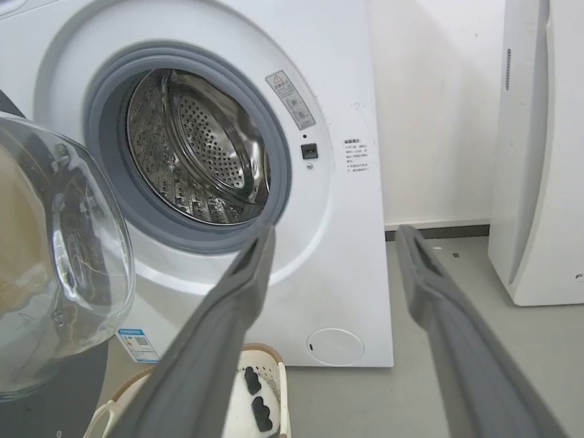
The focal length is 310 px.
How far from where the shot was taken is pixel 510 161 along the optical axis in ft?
1.96

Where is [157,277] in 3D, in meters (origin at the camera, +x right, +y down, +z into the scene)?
(-0.251, 0.110, 0.610)

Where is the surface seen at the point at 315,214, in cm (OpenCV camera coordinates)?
(3.8, -0.8, 48.2)

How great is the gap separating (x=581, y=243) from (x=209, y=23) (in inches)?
29.48

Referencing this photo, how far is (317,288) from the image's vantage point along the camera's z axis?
1.743 feet

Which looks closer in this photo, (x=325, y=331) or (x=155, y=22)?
(x=155, y=22)

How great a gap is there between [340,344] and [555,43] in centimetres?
61.5

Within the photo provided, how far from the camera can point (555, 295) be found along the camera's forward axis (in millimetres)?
613

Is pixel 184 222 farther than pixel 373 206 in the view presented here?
Yes

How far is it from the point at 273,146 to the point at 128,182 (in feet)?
0.99

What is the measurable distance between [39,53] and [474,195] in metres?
1.01

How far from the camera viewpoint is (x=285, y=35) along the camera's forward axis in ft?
1.19

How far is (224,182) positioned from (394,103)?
531 mm

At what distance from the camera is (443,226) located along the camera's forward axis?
0.94m

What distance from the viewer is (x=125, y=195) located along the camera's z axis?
0.56 m

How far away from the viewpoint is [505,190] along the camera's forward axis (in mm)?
641

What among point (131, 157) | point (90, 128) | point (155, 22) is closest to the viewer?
point (155, 22)

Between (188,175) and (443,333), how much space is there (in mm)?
870

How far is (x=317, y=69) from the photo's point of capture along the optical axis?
1.211 ft

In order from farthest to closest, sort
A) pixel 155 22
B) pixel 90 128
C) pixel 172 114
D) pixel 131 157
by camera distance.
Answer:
pixel 172 114, pixel 131 157, pixel 90 128, pixel 155 22

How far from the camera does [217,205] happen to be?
0.88 metres

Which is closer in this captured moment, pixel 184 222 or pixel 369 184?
pixel 369 184

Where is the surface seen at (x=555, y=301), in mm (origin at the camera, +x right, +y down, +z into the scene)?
(598, 189, 622)
